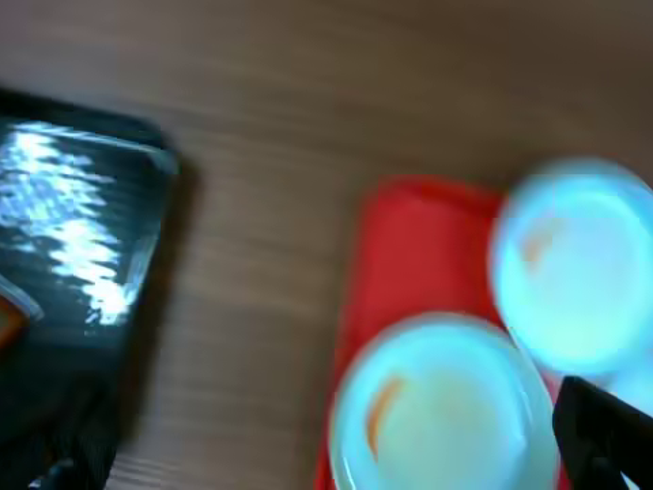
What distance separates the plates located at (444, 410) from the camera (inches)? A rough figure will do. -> approximately 14 inches
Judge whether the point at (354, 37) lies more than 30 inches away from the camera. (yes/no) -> no
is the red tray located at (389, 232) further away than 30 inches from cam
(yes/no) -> no
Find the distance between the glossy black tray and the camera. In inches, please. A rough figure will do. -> approximately 13 inches
